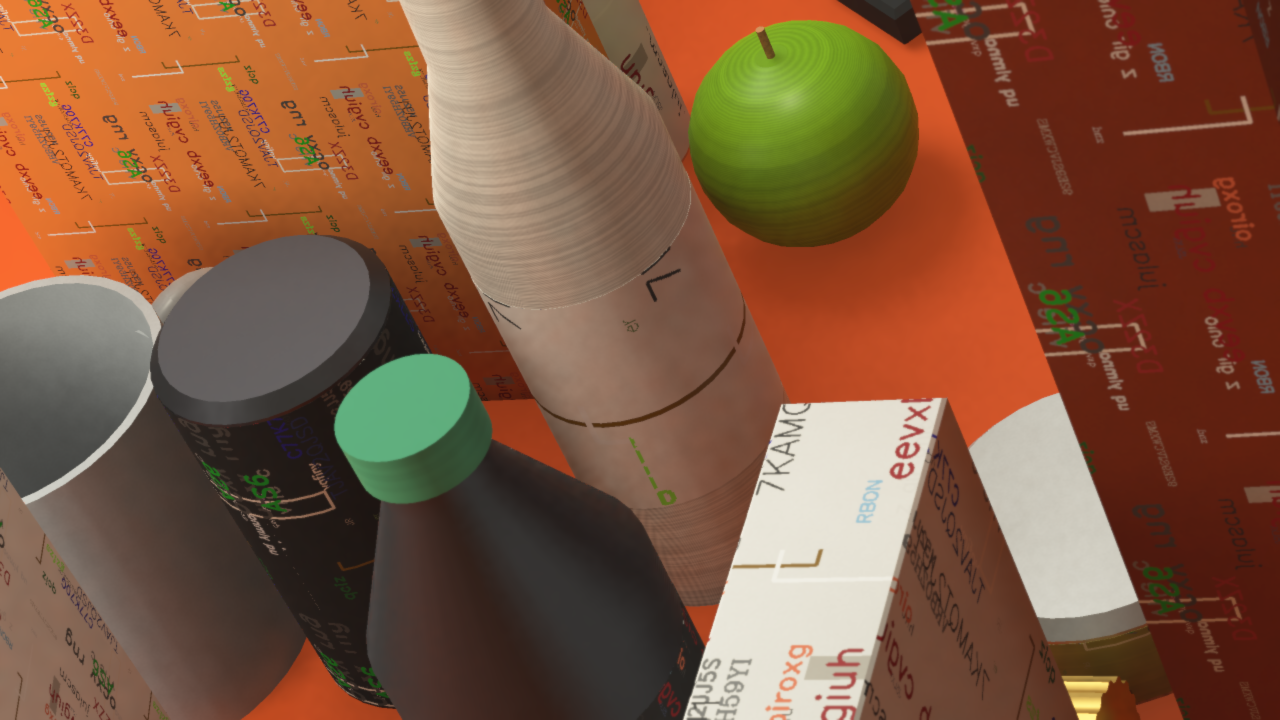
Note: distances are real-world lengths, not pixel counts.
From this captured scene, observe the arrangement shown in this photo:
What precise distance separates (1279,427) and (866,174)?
33.7 centimetres

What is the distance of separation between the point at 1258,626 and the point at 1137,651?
0.463ft

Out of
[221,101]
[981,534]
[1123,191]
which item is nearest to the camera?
[1123,191]

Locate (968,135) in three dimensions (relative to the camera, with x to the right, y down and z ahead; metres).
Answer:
(0.059, -0.040, 0.654)

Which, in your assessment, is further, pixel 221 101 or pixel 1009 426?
pixel 221 101

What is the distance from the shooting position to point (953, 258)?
103.1 centimetres

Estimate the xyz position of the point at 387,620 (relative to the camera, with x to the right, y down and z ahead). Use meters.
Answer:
(-0.054, 0.055, 0.775)

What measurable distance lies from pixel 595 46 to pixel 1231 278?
0.38 meters

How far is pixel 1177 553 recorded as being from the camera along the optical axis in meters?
0.73

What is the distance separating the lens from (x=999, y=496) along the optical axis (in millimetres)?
912

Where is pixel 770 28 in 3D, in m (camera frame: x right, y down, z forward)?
(0.037, -0.094, 1.038)

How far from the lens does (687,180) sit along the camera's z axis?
90.7 cm

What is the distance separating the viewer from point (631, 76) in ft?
3.50

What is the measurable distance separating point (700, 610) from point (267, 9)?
19.5cm

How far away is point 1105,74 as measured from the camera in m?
0.64

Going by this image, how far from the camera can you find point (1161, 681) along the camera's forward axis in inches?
34.90

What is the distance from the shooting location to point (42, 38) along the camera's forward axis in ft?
3.24

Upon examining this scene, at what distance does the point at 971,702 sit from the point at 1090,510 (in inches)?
6.52

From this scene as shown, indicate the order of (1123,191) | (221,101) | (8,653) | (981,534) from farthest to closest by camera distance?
(221,101), (8,653), (981,534), (1123,191)

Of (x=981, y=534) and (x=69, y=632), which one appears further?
(x=69, y=632)

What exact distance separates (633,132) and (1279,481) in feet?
0.76

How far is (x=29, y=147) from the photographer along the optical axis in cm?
102.3
